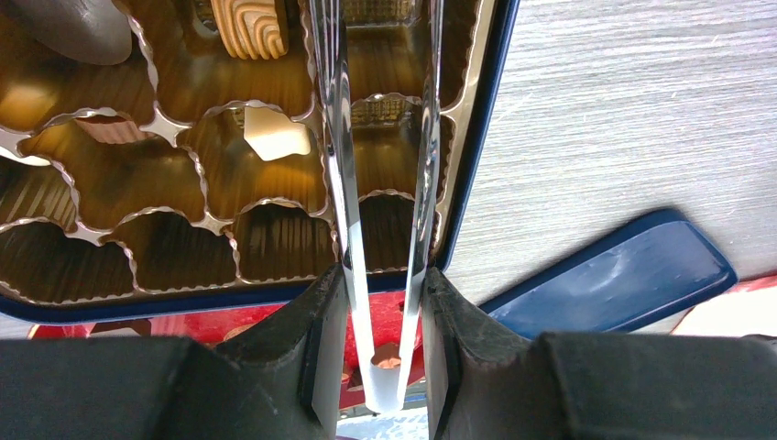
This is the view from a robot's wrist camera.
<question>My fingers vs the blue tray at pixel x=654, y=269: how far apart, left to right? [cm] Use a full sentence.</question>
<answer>The TCP must translate sideways to align with the blue tray at pixel x=654, y=269, by 22.4 centimeters to the right.</answer>
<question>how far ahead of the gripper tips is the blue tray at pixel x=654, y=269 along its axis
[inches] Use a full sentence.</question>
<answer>Looking down the gripper's axis, the fingertips are behind the blue tray at pixel x=654, y=269 by 3.8 inches.</answer>
